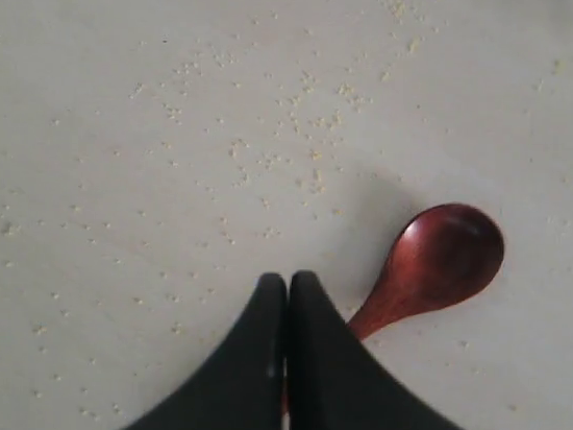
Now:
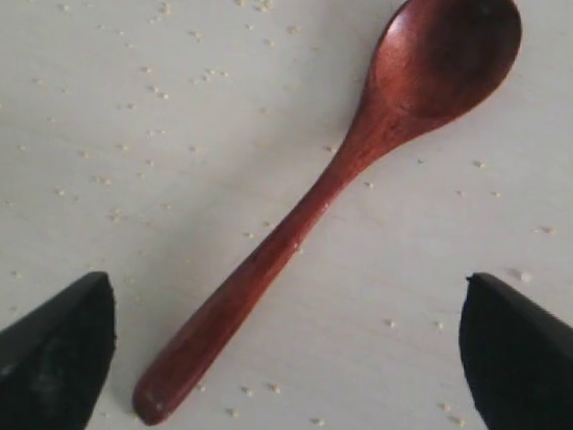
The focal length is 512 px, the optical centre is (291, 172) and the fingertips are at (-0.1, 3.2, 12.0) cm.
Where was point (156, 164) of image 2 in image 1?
[216, 293]
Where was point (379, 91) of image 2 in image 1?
[395, 272]
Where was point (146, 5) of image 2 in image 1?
[233, 173]
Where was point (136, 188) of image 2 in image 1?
[197, 308]
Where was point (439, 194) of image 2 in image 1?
[431, 362]
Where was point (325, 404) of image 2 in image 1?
out of view
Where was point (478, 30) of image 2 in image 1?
[472, 244]
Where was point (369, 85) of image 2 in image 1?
[387, 265]
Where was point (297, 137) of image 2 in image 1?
[326, 295]
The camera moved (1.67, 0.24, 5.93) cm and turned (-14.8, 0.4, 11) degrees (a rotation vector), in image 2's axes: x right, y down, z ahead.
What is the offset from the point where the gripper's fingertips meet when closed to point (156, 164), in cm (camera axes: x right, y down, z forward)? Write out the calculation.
Match in image 1: (216, 293)
Lens distortion: small
Without the rotation = (216, 293) rotated by (14.8, -0.4, -11) degrees = (226, 171)
Disparity in x = 226 − 156 = 70 px
Pixels from centre = 226 − 291 = -65 px
Depth = (focal length × move right − pixels from centre × move ahead) ÷ disparity = (512 × 1.67 − (-65) × 5.93) ÷ 70 = (855.04 − (-385.45)) ÷ 70 = 1240.49 ÷ 70 = 17.7 cm
Right of the camera = (x − centre x) × depth ÷ focal length = (156 − 291) × 17.7 ÷ 512 = -4.7 cm
Down from the camera = (y − centre y) × depth ÷ focal length = (164 − 172) × 17.7 ÷ 512 = -0.3 cm
Offset = (right, down, depth) − fingertips = (-4.7, -0.3, 17.7) − (-0.1, 3.2, 12.0) = (-4.6, -3.5, 5.7) cm
Is that point where the fingertips would close? no
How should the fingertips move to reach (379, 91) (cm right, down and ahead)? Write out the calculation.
Match in image 1: (395, 272)
Lens distortion: small
Without the rotation = (395, 272) rotated by (14.8, -0.4, -11) degrees = (394, 118)
Disparity in y = 118 − 91 = 27 px
Pixels from centre = 118 − 172 = -54 px
Depth = (focal length × move down − pixels from centre × move ahead) ÷ disparity = (512 × 0.24 − (-54) × 5.93) ÷ 27 = (122.88 − (-320.22)) ÷ 27 = 443.1 ÷ 27 = 16.4 cm
Right of the camera = (x − centre x) × depth ÷ focal length = (379 − 291) × 16.4 ÷ 512 = 2.8 cm
Down from the camera = (y − centre y) × depth ÷ focal length = (91 − 172) × 16.4 ÷ 512 = -2.6 cm
Offset = (right, down, depth) − fingertips = (2.8, -2.6, 16.4) − (-0.1, 3.2, 12.0) = (2.9, -5.8, 4.4) cm
Is that point where the fingertips would close? no
